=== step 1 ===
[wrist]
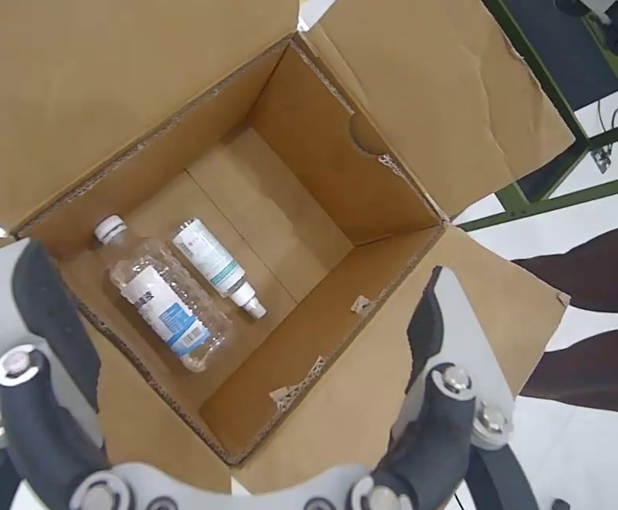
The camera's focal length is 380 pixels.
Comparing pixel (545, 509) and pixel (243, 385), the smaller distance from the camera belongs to pixel (243, 385).
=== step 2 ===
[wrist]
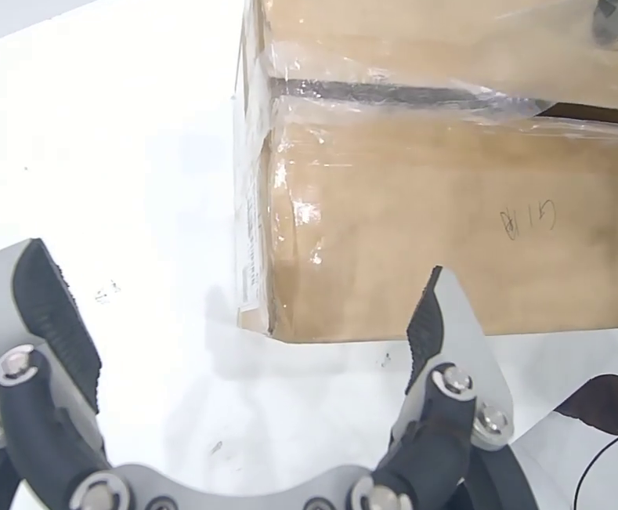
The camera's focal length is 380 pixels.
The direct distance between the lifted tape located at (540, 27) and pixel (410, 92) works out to 11.7cm.
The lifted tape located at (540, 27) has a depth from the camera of 25.9cm.
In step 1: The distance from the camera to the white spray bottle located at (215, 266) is 40.7cm.
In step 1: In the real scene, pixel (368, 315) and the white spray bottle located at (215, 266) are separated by 17.2cm, point to point.
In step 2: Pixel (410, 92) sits 22.1cm from the camera.
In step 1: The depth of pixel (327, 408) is 29.4cm.
